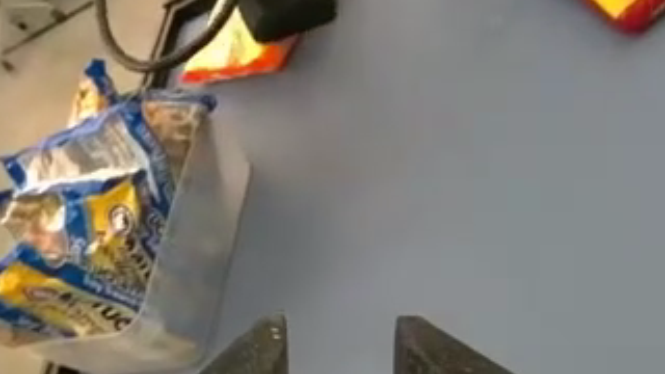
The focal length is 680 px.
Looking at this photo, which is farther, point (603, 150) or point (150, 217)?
point (150, 217)

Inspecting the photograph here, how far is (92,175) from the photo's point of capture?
1.278 feet

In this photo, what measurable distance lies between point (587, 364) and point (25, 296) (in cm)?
27.7

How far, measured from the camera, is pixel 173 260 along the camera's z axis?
399mm

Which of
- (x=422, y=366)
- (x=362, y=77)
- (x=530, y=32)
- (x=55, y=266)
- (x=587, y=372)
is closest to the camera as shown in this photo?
(x=422, y=366)

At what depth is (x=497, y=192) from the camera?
37.2 centimetres

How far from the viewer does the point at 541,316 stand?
31.7 cm

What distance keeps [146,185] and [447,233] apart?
17.3 cm

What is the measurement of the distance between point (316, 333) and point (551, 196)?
0.478 feet

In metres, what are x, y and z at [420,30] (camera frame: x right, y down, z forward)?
(0.061, -0.110, 0.489)

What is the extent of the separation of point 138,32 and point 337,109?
8.931ft

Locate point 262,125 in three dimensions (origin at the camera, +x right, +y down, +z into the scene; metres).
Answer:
(-0.055, -0.047, 0.525)

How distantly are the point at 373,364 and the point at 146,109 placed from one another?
0.222m

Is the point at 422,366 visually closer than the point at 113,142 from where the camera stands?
Yes

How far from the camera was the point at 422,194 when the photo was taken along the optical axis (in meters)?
0.400

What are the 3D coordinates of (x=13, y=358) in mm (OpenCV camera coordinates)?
(-1019, 546, 2042)

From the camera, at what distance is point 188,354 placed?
404 millimetres

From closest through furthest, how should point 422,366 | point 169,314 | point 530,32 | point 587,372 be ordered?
point 422,366, point 587,372, point 169,314, point 530,32

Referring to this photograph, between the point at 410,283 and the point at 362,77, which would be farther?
the point at 362,77

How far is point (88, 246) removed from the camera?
381 millimetres

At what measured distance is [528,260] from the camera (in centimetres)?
33.7

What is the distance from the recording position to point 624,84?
0.371 metres

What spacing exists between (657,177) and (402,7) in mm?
249
